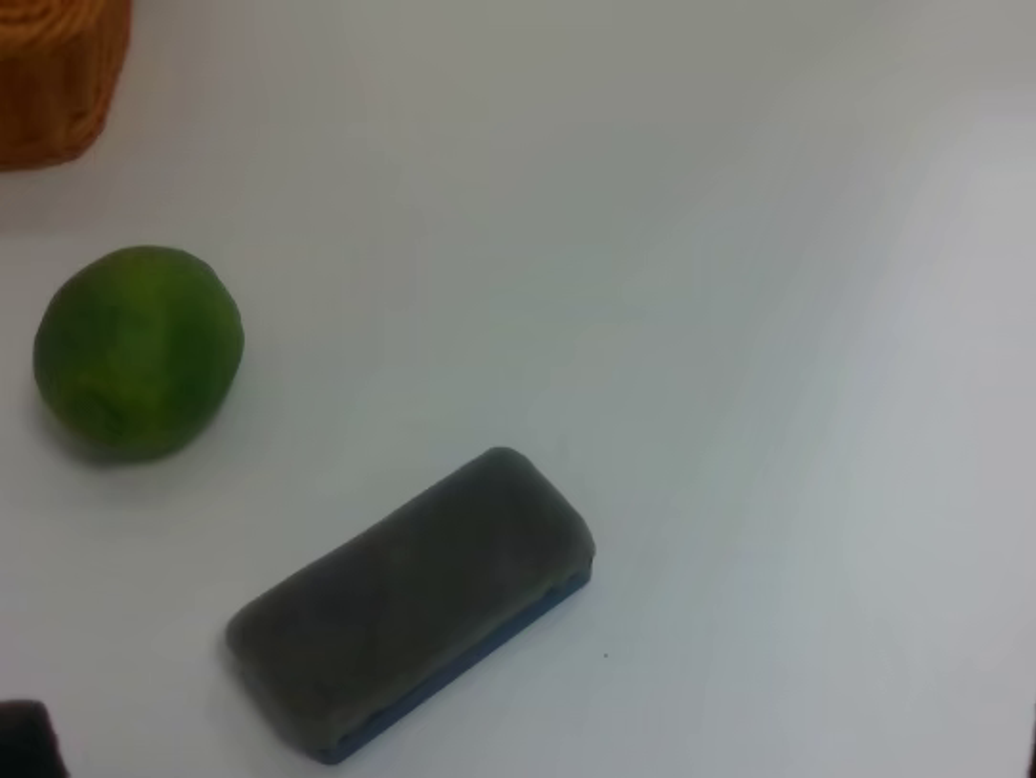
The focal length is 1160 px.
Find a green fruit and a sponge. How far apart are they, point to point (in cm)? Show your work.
Green fruit: pixel (140, 348), depth: about 30.4 cm
Sponge: pixel (406, 599), depth: about 29.3 cm
Difference in the image plane: about 9.5 cm
Depth difference = 30.4 - 29.3 = 1.1 cm
Straight-line distance = sqrt(difference in the image plane^2 + depth difference^2) = sqrt(9.5^2 + 1.1^2) = 9.6 cm
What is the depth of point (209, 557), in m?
0.315
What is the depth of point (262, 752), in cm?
28.5
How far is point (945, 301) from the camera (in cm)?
39.1
